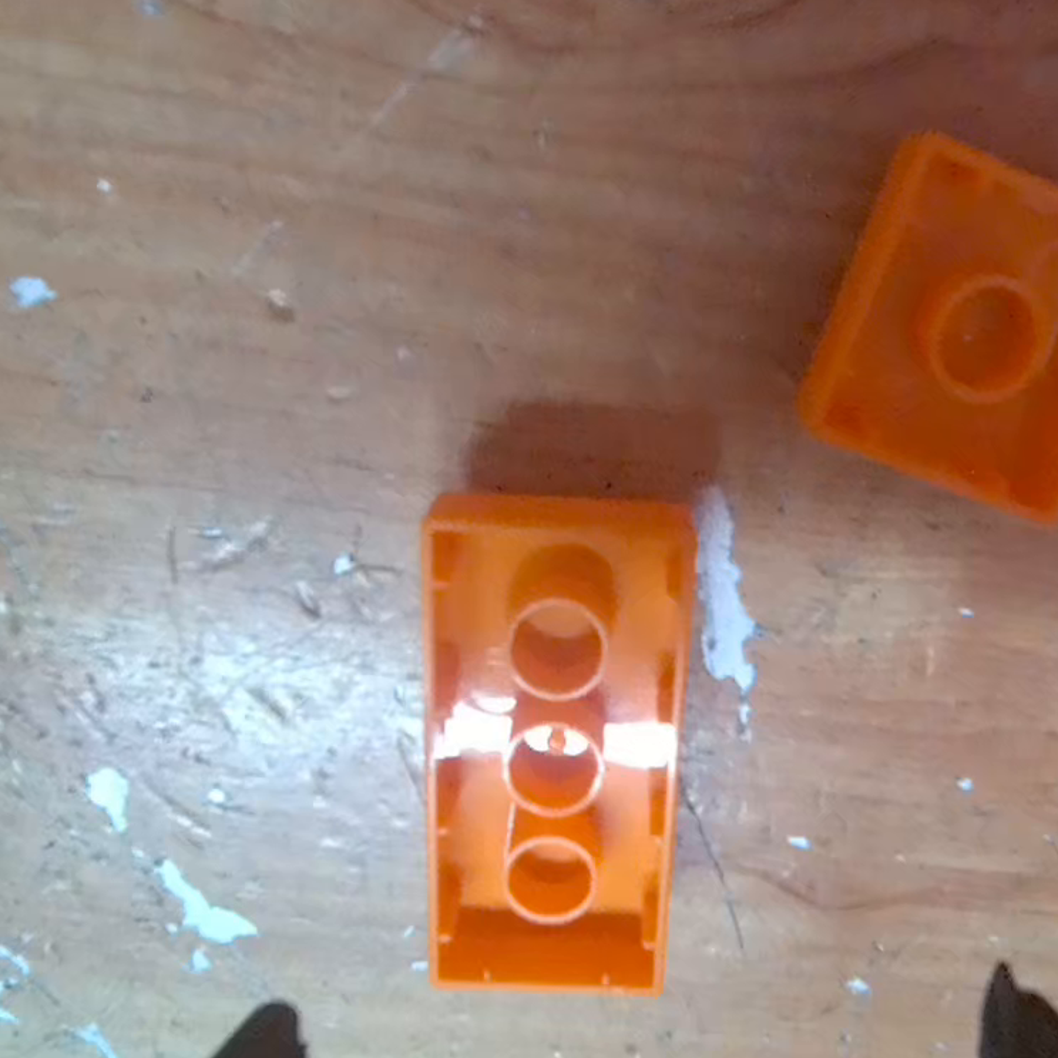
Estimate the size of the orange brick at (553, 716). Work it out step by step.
Actual size ≈ 6.5 cm
Edge pixels: (545, 988), (560, 499)
Size in the image = √((560 - 545)² + (988 - 499)²) = 489 px
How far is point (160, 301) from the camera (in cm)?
11.6
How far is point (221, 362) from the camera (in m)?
0.119
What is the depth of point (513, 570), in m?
0.116
